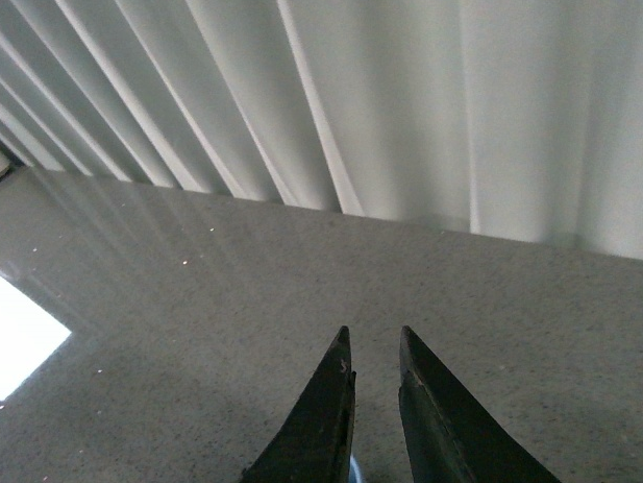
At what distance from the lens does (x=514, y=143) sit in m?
0.425

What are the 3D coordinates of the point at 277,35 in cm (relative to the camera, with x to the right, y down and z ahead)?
(-5.2, -24.6, 49.8)

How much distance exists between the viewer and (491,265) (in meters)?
0.504

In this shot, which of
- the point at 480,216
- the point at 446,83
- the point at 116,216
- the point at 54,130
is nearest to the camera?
the point at 446,83

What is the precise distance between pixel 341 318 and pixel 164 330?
276mm

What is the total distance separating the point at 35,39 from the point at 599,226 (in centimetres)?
95.2

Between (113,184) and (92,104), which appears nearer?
(92,104)

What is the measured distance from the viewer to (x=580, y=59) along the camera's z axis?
1.195 ft

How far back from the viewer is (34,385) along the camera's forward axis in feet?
2.040

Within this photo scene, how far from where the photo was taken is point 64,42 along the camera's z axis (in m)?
0.706

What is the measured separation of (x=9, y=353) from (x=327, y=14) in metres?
0.739

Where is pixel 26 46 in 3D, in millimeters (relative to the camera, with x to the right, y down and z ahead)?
(-555, -367, 786)

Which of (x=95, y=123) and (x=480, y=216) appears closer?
(x=480, y=216)

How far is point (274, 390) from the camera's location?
0.478 meters

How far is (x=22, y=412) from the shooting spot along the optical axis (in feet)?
1.934

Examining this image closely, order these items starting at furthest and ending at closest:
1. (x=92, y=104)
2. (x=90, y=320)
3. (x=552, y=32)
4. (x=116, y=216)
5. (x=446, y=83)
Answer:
1. (x=116, y=216)
2. (x=92, y=104)
3. (x=90, y=320)
4. (x=446, y=83)
5. (x=552, y=32)

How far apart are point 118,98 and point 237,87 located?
0.346 m

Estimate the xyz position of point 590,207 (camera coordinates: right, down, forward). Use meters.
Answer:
(0.307, -0.039, 0.467)

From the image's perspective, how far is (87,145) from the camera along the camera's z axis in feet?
3.321

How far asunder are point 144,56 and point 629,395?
2.412ft

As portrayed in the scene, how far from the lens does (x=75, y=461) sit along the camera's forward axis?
1.633 feet

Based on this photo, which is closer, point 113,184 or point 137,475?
point 137,475

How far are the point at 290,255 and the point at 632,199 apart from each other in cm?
43.6
